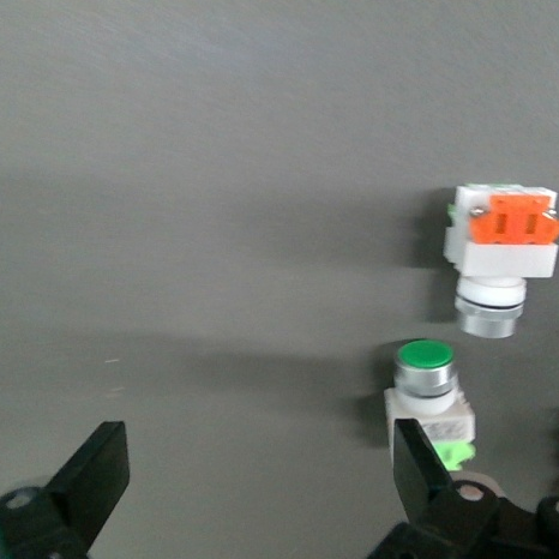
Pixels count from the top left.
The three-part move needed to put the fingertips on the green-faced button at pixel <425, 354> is 7 cm right, 2 cm up and 6 cm forward.
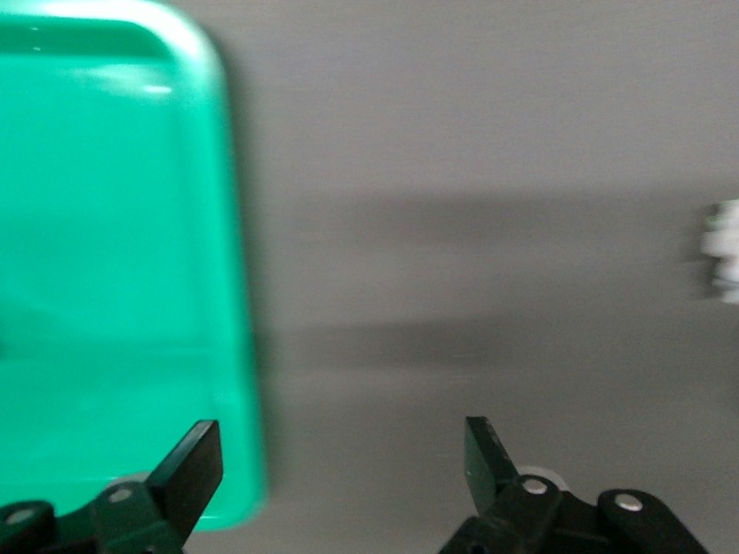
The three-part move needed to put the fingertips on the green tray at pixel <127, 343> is 15 cm left, 1 cm up and 13 cm forward.
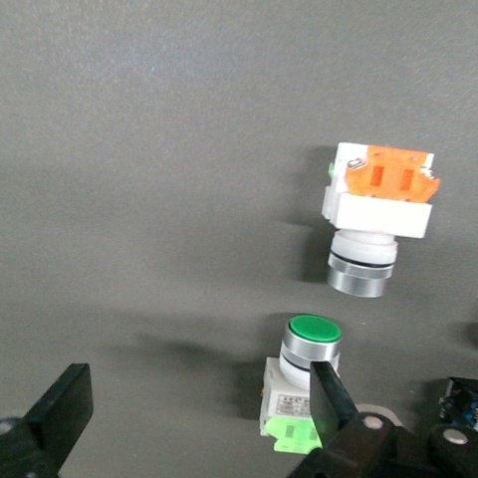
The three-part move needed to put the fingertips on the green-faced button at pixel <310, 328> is 5 cm right, 2 cm up and 2 cm forward.
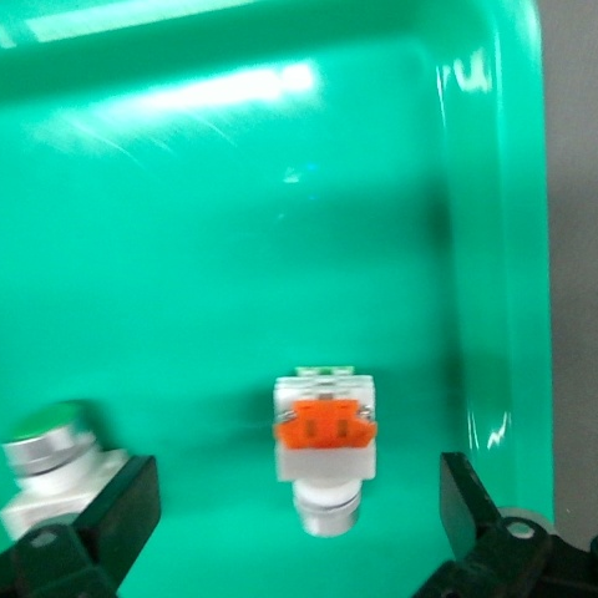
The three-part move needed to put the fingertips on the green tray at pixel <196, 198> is 4 cm left, 10 cm up and 2 cm forward.
